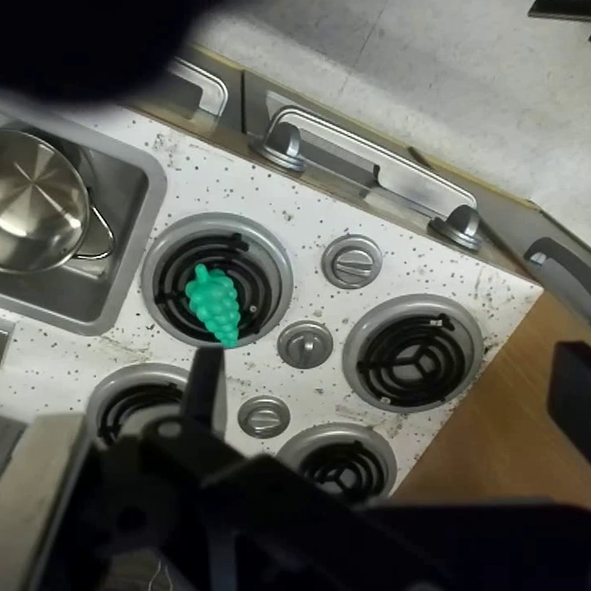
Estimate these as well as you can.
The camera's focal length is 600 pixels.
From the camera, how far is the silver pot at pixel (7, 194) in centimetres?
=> 55.3 centimetres
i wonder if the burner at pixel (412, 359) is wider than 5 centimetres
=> Yes
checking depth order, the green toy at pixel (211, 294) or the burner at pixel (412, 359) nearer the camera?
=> The green toy
